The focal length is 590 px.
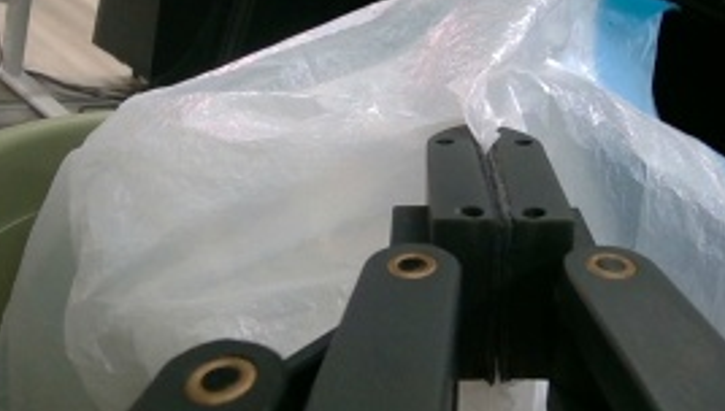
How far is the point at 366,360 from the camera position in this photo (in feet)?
0.209

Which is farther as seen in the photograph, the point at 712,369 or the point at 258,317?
the point at 258,317

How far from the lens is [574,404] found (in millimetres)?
78

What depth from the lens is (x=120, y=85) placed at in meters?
2.274

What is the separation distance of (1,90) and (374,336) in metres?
2.201

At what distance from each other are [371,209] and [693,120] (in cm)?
112.6

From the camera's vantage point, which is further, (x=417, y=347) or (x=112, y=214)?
(x=112, y=214)

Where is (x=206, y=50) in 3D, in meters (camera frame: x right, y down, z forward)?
(-0.455, -0.464, 1.814)

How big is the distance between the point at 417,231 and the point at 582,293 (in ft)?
0.111

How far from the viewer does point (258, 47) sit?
166.3 centimetres

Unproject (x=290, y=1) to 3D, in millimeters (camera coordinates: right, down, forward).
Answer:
(-189, -553, 1615)

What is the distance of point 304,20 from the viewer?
1.661m

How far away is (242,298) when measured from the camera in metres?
0.147

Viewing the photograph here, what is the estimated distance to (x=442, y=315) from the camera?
6.8 cm

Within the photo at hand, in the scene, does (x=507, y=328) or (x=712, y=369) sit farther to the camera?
(x=507, y=328)

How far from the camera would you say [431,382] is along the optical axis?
0.060 m

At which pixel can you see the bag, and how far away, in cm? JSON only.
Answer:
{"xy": [317, 155], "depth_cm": 16.7}

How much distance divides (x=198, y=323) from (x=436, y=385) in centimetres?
9.3
